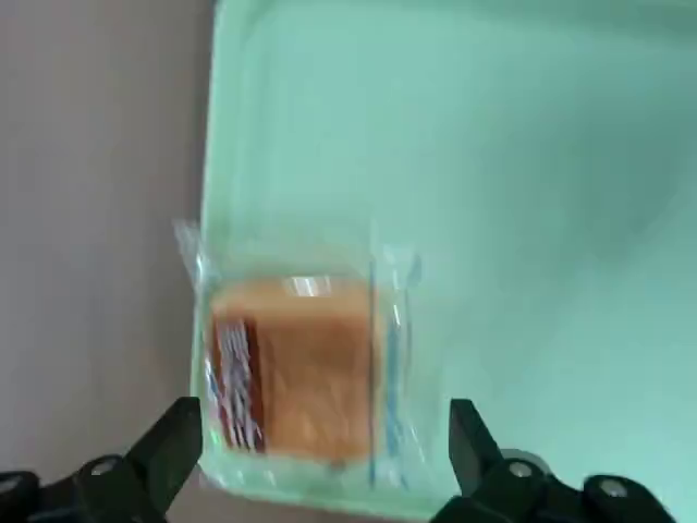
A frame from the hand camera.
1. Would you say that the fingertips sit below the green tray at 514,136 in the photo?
yes
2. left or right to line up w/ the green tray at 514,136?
right
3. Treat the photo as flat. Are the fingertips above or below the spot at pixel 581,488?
above
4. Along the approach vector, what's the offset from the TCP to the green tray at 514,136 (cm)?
5.5
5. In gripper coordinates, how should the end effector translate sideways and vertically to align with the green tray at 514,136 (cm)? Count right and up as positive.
8.4, 10.6
